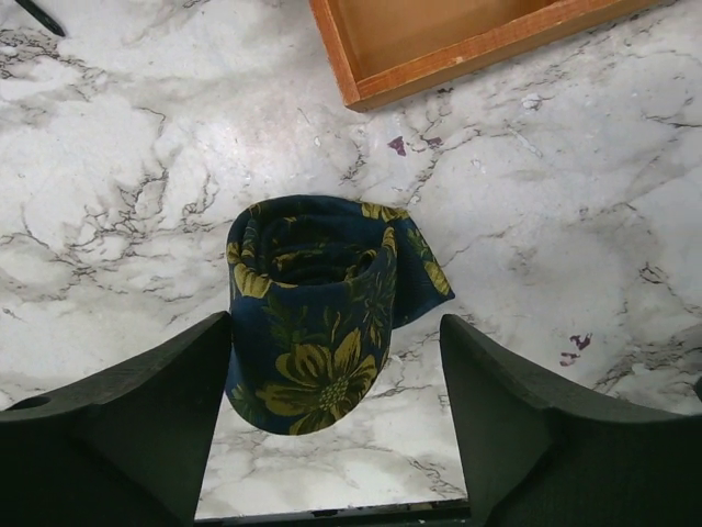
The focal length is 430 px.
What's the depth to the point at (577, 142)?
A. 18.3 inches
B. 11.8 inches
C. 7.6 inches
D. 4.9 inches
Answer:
C
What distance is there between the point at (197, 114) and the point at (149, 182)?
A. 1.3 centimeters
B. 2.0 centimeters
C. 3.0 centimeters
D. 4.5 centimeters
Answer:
D
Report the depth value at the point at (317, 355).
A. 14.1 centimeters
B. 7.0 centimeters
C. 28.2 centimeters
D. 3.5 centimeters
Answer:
A
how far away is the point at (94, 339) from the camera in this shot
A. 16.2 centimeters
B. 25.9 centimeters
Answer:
B
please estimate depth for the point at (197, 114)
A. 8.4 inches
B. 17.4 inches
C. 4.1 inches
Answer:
A
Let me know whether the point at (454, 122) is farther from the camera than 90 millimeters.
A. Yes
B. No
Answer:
A
